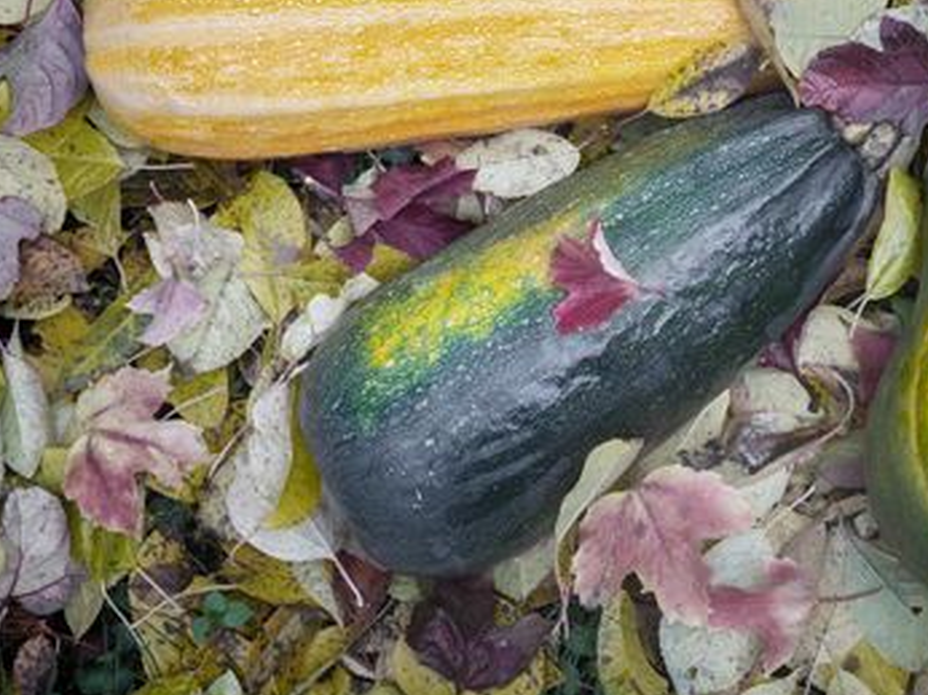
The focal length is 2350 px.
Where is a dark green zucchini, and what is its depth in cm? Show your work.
Position in the image: (535, 395)
Edge pixels: (336, 497), (851, 148)
Apparent size = √((851 − 336)² + (497 − 148)²) = 622 px
Real size ≈ 26.9 cm
Distance from the camera = focal length × real size ÷ apparent size = 2350 × 26.9 ÷ 622 = 101.6 cm
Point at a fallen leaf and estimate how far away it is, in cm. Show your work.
Position in the image: (658, 540)
Edge pixels: (577, 586), (738, 495)
Apparent size = √((738 − 577)² + (586 − 495)²) = 185 px
Real size ≈ 8.0 cm
Distance from the camera = focal length × real size ÷ apparent size = 2350 × 8.0 ÷ 185 = 101.6 cm
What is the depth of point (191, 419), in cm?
109.9
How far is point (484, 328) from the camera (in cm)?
100.9
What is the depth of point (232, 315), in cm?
109.1
